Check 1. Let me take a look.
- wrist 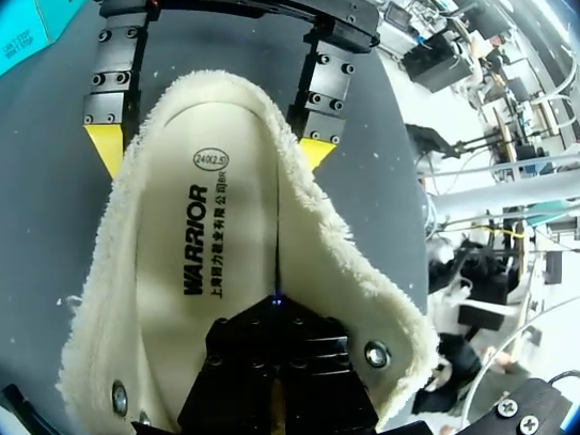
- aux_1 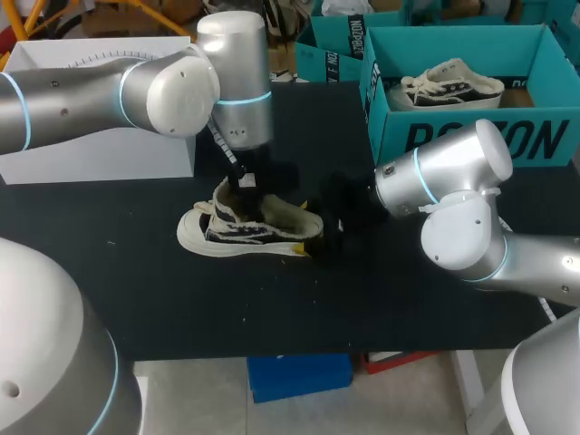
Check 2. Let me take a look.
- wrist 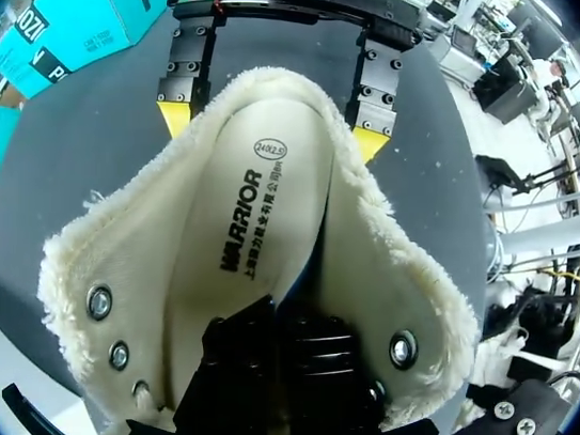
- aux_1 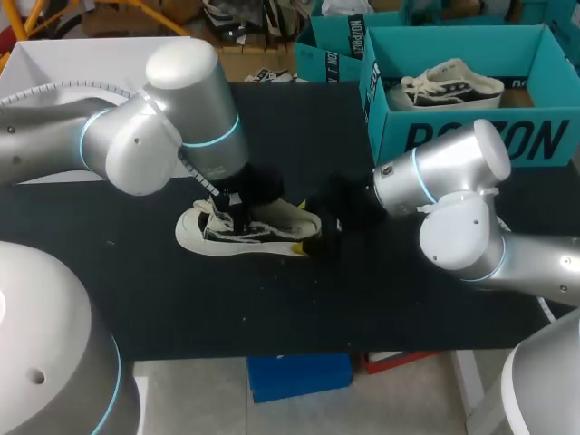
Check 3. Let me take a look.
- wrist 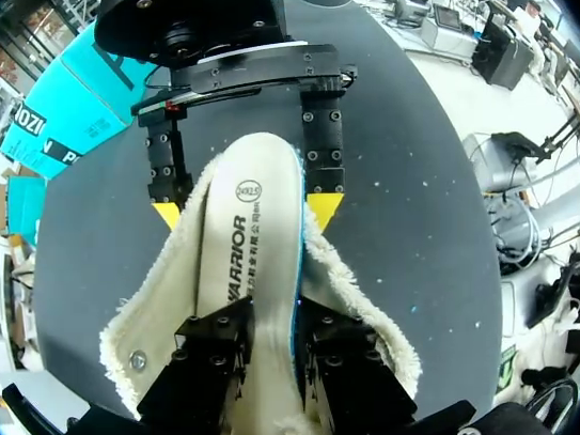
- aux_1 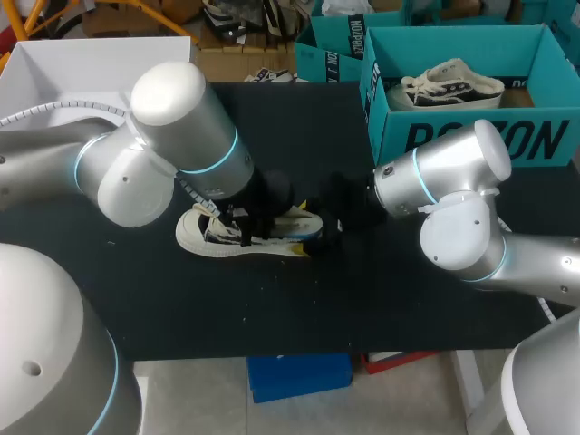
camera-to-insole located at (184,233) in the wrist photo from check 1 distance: 9.2 cm
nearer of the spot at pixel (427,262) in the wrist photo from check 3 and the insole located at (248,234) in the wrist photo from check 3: The insole located at (248,234) in the wrist photo from check 3
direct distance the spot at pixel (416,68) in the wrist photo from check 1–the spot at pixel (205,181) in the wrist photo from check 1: 218.3 cm
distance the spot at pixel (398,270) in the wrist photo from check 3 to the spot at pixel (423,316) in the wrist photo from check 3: 4.2 cm
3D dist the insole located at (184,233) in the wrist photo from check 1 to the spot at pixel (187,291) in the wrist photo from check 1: 2.6 cm
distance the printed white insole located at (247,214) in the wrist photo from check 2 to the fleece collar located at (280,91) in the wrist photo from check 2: 6.9 cm
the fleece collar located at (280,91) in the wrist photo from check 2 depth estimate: 10.9 cm
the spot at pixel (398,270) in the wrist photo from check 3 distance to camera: 14.6 cm
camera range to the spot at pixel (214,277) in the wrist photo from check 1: 9.6 cm
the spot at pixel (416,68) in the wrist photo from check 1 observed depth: 143.1 cm
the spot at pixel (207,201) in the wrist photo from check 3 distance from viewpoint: 12.7 cm
